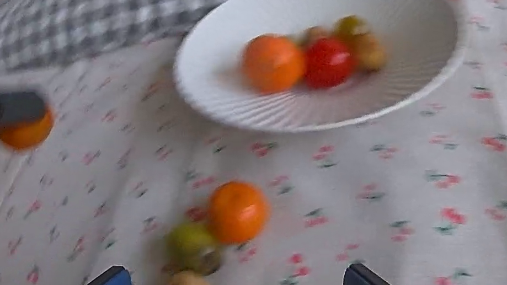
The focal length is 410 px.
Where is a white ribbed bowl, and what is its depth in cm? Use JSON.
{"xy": [414, 21], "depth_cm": 28.1}
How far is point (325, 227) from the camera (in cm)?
22.5
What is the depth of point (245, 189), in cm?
22.9
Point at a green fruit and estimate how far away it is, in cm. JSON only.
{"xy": [193, 248], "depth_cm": 21.7}
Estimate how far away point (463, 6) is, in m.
0.29
